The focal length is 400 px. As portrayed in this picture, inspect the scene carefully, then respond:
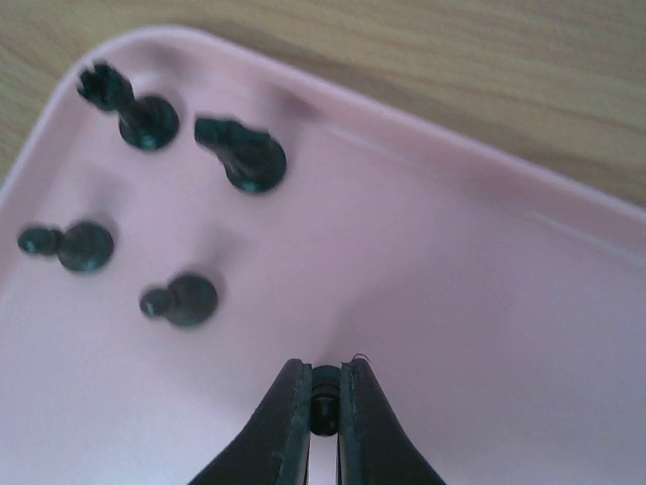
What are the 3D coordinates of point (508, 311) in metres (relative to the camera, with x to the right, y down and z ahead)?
(0.049, 0.019, 0.105)

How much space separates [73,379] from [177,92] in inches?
3.58

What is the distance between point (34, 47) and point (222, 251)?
0.098 m

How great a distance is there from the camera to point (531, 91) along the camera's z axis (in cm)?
11.5

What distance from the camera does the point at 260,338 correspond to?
110 millimetres

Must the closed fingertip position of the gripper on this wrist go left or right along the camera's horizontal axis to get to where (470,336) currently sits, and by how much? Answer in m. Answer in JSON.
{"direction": "right", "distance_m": 0.038}

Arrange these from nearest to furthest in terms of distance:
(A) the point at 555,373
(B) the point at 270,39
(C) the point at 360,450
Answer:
(C) the point at 360,450 → (A) the point at 555,373 → (B) the point at 270,39

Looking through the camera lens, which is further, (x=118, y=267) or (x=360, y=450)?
(x=118, y=267)

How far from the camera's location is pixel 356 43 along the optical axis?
12.2 centimetres

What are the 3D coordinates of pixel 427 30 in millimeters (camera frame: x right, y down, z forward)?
(32, -65, 121)

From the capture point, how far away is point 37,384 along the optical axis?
0.115 metres

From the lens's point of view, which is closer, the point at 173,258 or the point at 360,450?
the point at 360,450

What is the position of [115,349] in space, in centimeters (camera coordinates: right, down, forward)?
(-6.0, 3.1, 11.4)

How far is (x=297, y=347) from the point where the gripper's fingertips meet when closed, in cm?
1.7

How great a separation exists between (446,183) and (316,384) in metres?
0.064

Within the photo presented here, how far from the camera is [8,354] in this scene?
117 millimetres

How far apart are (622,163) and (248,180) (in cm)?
10.5

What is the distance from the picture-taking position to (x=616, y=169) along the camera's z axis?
0.110 meters

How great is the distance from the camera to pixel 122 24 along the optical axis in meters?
0.130

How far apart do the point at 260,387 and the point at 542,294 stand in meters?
0.080

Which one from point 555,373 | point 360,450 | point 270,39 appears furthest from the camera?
point 270,39

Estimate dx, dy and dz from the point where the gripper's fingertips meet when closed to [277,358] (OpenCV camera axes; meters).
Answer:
(-0.014, -0.002, 0.014)

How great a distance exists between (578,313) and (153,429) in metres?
0.120

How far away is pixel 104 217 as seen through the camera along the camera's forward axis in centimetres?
11.9

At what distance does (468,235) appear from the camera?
0.356 ft

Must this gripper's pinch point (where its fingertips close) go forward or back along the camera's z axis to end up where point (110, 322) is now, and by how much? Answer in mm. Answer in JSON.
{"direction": "forward", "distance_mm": 20}
